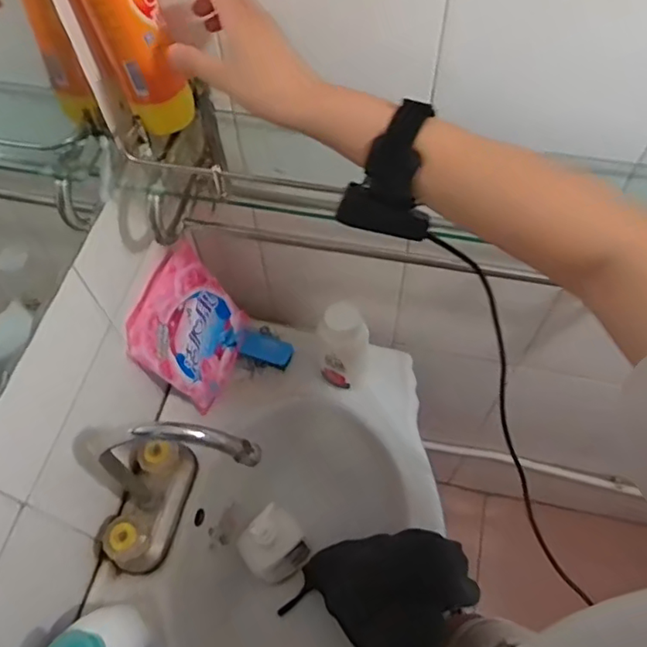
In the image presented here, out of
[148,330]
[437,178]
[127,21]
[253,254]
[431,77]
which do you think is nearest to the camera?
[437,178]

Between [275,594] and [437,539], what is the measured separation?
10.73 inches

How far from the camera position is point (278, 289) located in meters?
0.894

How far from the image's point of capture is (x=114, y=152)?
0.551 metres

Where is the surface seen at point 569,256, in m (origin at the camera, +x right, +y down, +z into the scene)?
(0.148, -0.040, 0.350)

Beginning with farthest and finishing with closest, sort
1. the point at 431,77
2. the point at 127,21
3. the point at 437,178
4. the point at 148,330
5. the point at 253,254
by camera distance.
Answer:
the point at 253,254
the point at 148,330
the point at 431,77
the point at 127,21
the point at 437,178

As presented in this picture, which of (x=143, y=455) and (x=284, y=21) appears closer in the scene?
(x=284, y=21)

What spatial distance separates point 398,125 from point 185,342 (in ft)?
1.581

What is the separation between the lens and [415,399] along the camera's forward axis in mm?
855

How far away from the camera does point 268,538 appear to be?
0.758m

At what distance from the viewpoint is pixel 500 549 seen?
1624 mm

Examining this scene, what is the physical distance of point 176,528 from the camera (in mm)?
759

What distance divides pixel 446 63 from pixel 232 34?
19.4cm

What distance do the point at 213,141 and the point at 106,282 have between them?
19.6cm

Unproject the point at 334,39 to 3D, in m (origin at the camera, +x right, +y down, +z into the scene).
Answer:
(0.010, -0.254, 0.520)

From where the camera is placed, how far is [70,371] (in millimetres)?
584

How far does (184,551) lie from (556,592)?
1.195 meters

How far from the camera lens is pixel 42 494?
57.9cm

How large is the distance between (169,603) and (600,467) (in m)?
0.975

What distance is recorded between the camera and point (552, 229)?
0.348 meters

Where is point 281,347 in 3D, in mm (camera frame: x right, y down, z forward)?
(-62, 35, 853)

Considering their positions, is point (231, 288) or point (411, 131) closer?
point (411, 131)

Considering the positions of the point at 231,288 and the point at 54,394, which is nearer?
the point at 54,394
